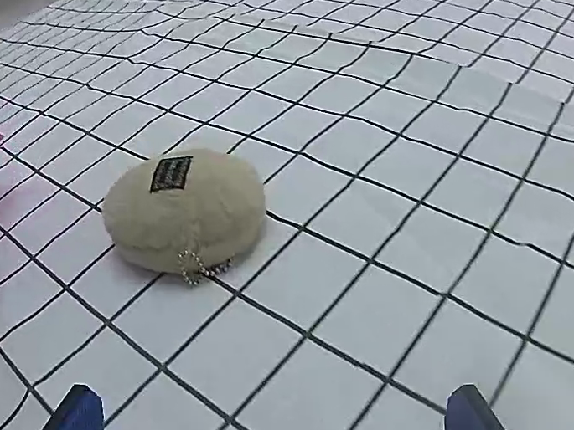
The distance of the table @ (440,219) from the cream plush ball @ (186,212) is about 12.0 cm.
Width-wise, the cream plush ball comes in at 7.3 cm.
Looking through the camera, the table is about 23.8 cm away.
The cream plush ball sits 21.2 cm from the camera.
